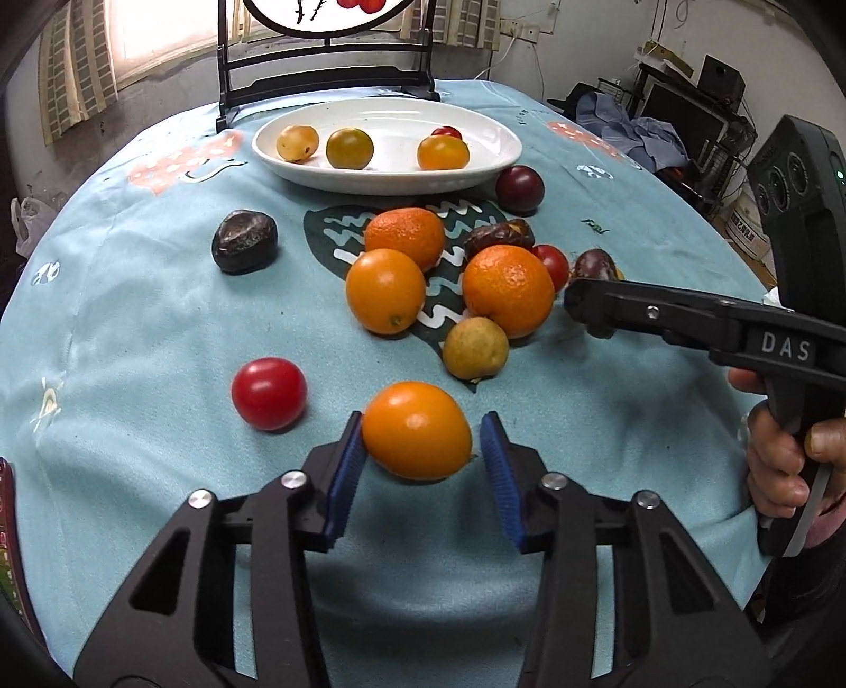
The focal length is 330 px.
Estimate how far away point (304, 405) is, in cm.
12.1
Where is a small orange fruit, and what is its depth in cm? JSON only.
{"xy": [416, 430], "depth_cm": 10.0}
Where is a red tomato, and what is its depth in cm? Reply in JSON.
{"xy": [268, 393], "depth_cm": 10.9}
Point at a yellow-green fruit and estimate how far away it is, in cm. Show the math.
Location: (475, 348)
Edges: (442, 360), (506, 338)
Apparent span = sqrt((506 - 442)^2 + (360 - 338)^2) = 68 px
Physical span: about 2.9 cm
Depth = focal length * physical span / apparent span = 330 * 2.9 / 68 = 14.1 cm
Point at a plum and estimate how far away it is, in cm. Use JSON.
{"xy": [520, 188], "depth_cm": 22.1}
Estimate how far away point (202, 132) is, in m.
0.340
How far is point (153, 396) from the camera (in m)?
0.117
